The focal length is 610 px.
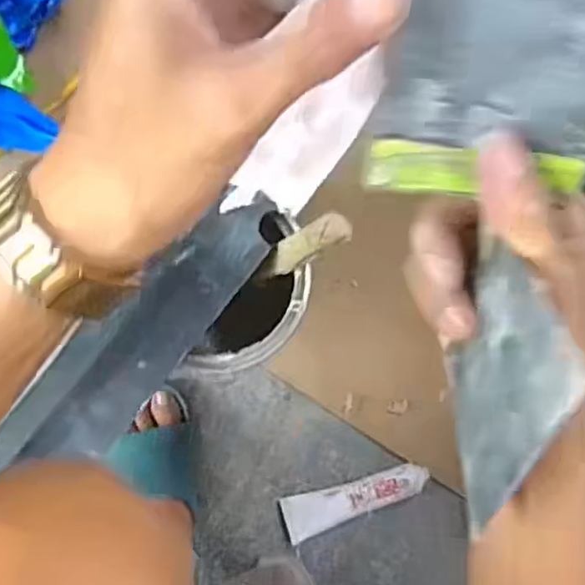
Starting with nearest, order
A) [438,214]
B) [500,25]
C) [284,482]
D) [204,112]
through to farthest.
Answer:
1. [204,112]
2. [500,25]
3. [438,214]
4. [284,482]

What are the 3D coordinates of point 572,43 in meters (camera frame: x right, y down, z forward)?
(0.091, -0.080, 0.202)

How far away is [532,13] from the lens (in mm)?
196

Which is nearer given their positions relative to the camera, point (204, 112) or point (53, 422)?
point (204, 112)

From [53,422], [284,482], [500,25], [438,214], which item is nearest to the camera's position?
[500,25]

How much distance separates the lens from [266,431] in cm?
69.7

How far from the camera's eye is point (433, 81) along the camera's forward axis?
8.22 inches

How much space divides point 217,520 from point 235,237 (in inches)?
14.85

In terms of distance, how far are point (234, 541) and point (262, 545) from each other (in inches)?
1.46

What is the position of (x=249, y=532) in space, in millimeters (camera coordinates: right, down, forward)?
(-50, 279, 697)

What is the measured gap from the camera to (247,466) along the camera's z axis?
0.70m

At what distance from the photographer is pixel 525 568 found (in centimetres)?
25.3

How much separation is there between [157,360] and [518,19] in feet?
1.21

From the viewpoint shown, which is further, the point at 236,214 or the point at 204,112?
the point at 236,214

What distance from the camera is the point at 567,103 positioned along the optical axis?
211mm

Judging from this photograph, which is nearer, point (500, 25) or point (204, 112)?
point (204, 112)

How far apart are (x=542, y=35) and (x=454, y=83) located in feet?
0.10

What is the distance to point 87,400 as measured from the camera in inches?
19.01

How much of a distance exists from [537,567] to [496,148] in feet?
0.57

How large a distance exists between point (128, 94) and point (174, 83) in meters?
0.01

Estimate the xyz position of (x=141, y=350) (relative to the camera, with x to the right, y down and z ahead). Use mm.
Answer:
(-117, 46, 483)

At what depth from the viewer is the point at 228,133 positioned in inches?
7.07

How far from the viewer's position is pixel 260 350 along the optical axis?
507 millimetres
